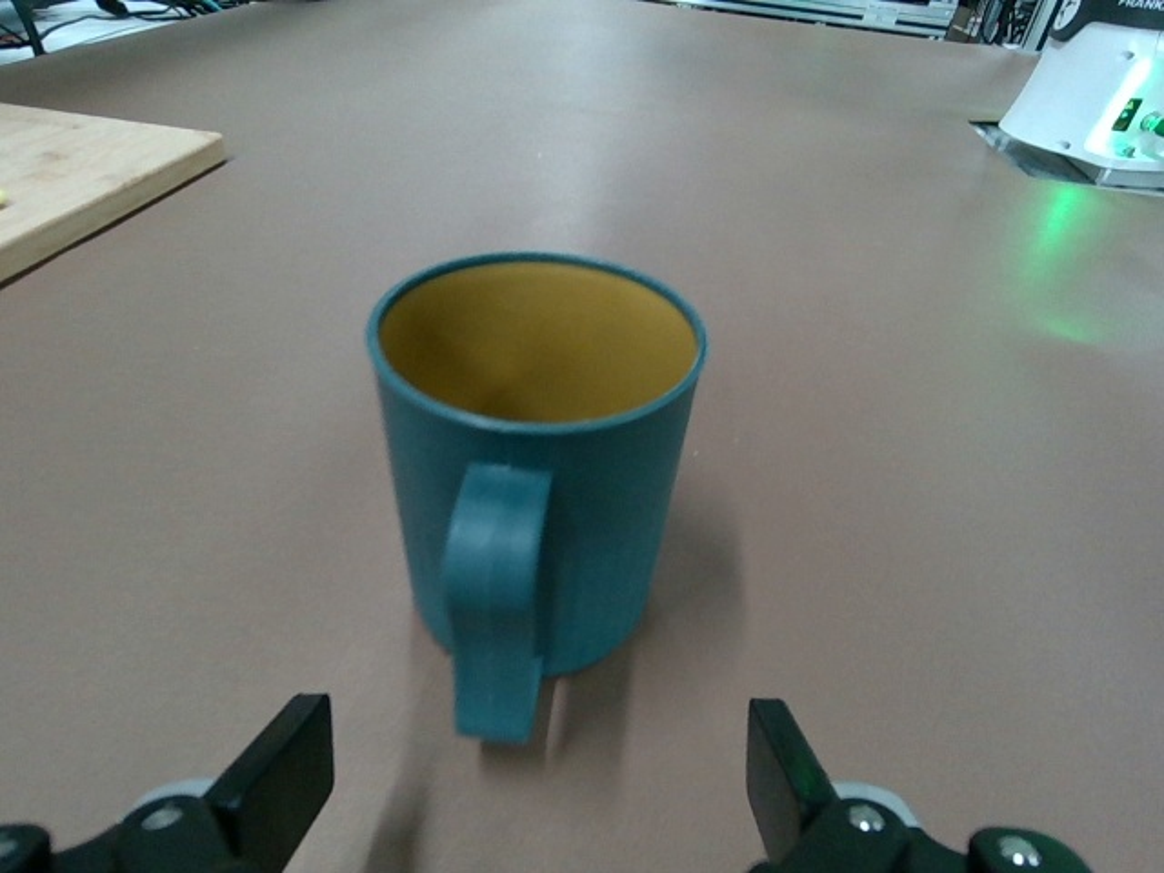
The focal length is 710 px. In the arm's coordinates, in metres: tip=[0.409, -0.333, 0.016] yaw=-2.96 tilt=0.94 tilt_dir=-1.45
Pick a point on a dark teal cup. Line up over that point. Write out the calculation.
Dark teal cup: pixel (535, 373)
Where the gripper would land: (543, 710)
Gap right in the image ≈ -0.006 m
Gap up in the image ≈ 0.094 m
Image right, in the arm's axes = (cos(yaw), sin(yaw)) = (cos(-2.96), sin(-2.96)) = (-0.984, -0.181)
Image up, in the arm's axes = (-sin(yaw), cos(yaw)) = (0.181, -0.984)
Move = gap right × image right + gap up × image up = -0.006 × (-0.984, -0.181) + 0.094 × (0.181, -0.984) = (0.023, -0.091) m
New position = tip + move = (0.409, -0.333) + (0.023, -0.091) = (0.432, -0.424) m
Distance to move = √(0.023² + (-0.091)²) = 0.094 m
Lined up to begin with (within 0.02 m)? 0.094 ≥ 0.02, so no
